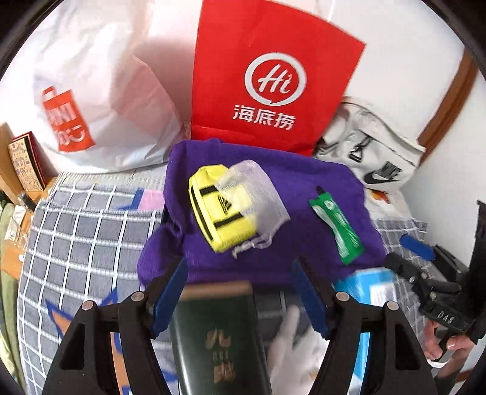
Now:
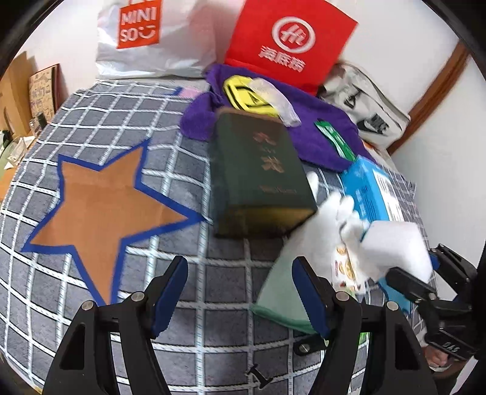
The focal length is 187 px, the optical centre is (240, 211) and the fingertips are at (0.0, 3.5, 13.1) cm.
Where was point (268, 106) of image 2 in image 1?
[241, 218]
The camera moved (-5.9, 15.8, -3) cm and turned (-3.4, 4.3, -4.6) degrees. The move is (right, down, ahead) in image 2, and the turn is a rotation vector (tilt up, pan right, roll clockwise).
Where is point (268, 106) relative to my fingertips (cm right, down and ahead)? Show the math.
In image 1: (241, 218)
Lens distortion: too large to triangulate
Depth ≈ 25.8 cm
Right of the camera ≈ 4.5 cm
Down from the camera ≈ -16.5 cm
Offset = (right, down, depth) − fingertips = (4.5, -16.5, 25.8) − (0.0, 3.5, 13.1) = (4.5, -20.0, 12.7) cm
Between the fingers? no
